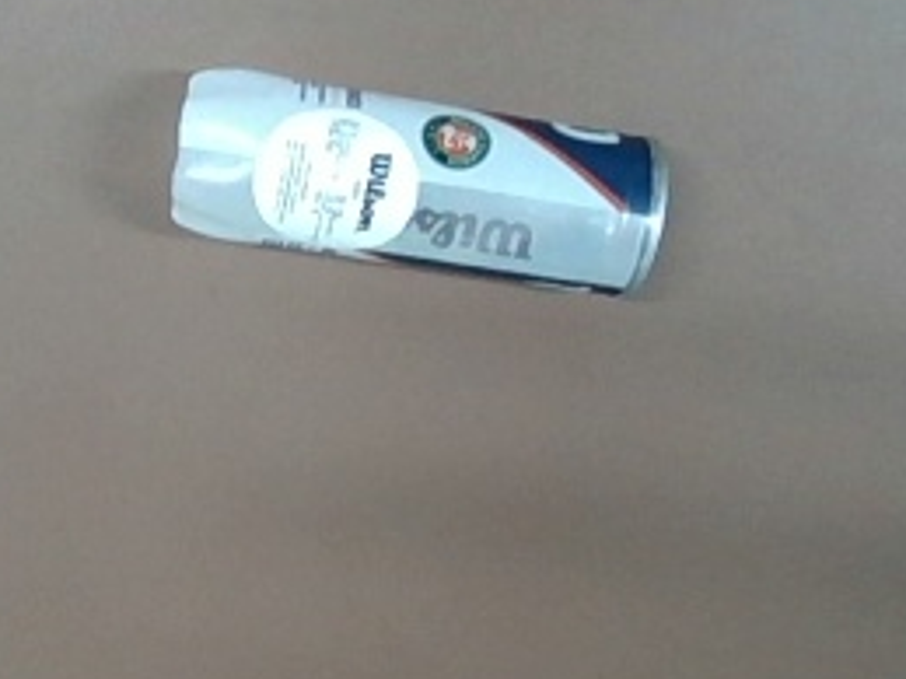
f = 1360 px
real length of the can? 21.2 cm
